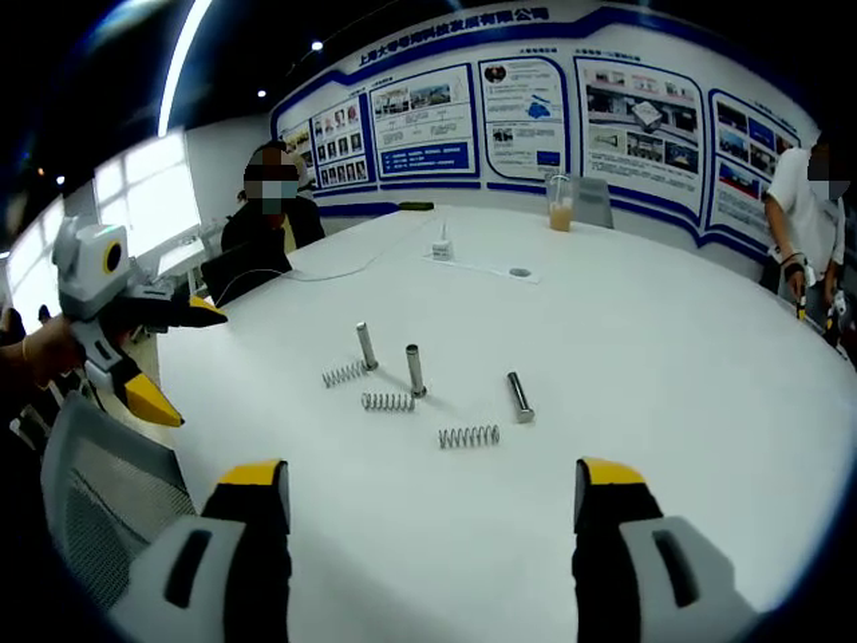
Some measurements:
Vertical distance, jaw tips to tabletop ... 0.090 m
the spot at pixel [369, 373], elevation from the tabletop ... 0.000 m
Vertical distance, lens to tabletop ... 0.212 m
